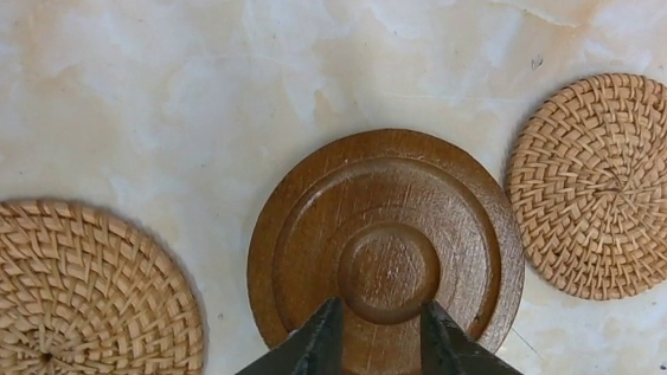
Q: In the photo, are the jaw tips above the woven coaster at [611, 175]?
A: no
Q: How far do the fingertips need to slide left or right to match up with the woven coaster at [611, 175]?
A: 9.7 centimetres to the right
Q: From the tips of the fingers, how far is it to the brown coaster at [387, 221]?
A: 4.2 centimetres
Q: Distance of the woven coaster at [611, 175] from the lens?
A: 19.6 centimetres
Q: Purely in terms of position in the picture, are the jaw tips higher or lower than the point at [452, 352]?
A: higher
